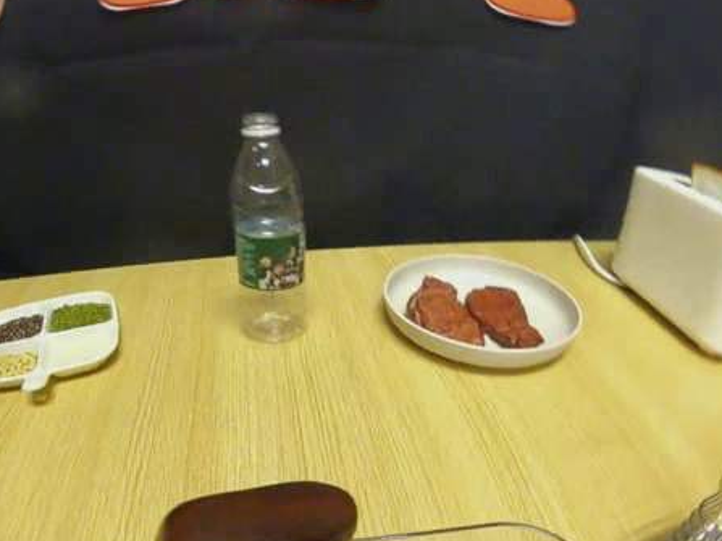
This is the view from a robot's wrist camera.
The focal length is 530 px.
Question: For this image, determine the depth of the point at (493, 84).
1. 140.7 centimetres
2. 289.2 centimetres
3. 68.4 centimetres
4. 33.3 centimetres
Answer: 3

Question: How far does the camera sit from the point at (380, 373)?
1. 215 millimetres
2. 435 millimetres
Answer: 2

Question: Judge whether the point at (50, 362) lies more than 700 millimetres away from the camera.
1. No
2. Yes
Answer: 1

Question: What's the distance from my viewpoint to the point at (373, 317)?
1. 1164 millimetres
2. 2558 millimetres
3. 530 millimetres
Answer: 3

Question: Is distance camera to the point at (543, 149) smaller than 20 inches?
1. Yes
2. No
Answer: 2

